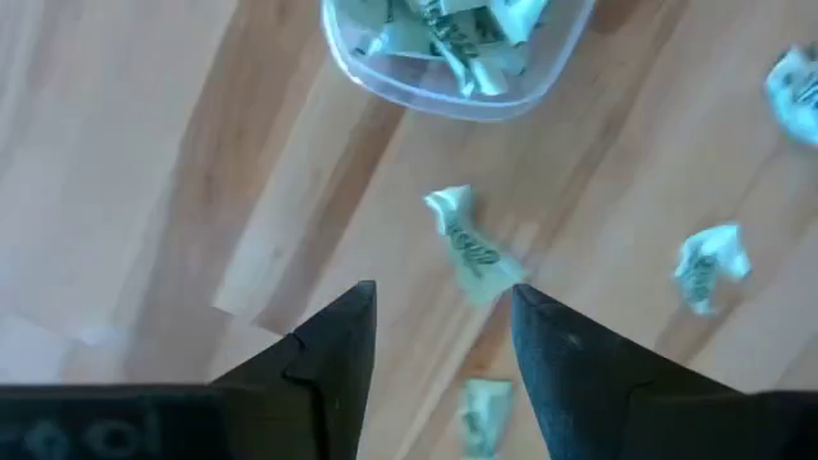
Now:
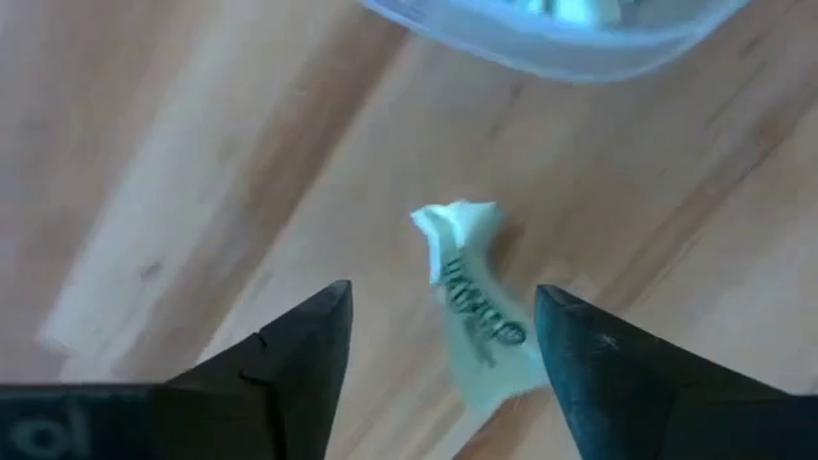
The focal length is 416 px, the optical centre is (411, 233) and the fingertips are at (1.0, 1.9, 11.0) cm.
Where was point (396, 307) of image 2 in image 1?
[423, 251]
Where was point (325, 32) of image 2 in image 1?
[361, 113]
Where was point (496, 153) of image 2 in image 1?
[464, 159]
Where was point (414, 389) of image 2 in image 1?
[442, 299]
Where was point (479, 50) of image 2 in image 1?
[444, 112]
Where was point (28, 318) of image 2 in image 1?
[204, 293]
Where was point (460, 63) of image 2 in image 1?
[435, 120]
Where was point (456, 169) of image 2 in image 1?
[444, 170]
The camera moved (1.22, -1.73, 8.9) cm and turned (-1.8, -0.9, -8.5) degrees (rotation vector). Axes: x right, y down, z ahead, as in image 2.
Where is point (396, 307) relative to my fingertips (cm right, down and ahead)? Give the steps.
In image 1: (423, 251)
Lens distortion: small
Without the rotation = (423, 251) rotated by (1.8, 0.9, 8.5) degrees = (428, 240)
Shift in y = 240 - 307 = -67 px
Pixels from centre = 240 - 233 = 7 px
Depth = (focal length * move down - pixels from centre * move ahead) / shift = (416 * (-1.73) - 7 * 8.9) / (-67) = (-719.68 - 62.3) / (-67) = -781.98 / (-67) = 11.7 cm
Right of the camera = (x - centre x) * depth / focal length = (396 - 411) * 11.7 / 416 = -0.4 cm
Down from the camera = (y - centre y) * depth / focal length = (307 - 233) * 11.7 / 416 = 2.1 cm
Offset = (right, down, depth) - fingertips = (-0.4, 2.1, 11.7) - (1.0, 1.9, 11.0) = (-1.4, 0.2, 0.7) cm
Between the fingers? maybe
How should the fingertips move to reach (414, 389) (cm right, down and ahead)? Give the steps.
In image 1: (442, 299)
Lens distortion: small
Without the rotation = (442, 299) rotated by (1.8, 0.9, 8.5) degrees = (439, 290)
Shift in y = 290 - 389 = -99 px
Pixels from centre = 290 - 233 = 57 px
Depth = (focal length * move down - pixels from centre * move ahead) / shift = (416 * (-1.73) - 57 * 8.9) / (-99) = (-719.68 - 507.3) / (-99) = -1226.98 / (-99) = 12.4 cm
Right of the camera = (x - centre x) * depth / focal length = (414 - 411) * 12.4 / 416 = 0.1 cm
Down from the camera = (y - centre y) * depth / focal length = (389 - 233) * 12.4 / 416 = 4.7 cm
Offset = (right, down, depth) - fingertips = (0.1, 4.7, 12.4) - (1.0, 1.9, 11.0) = (-0.9, 2.8, 1.4) cm
Between the fingers? no
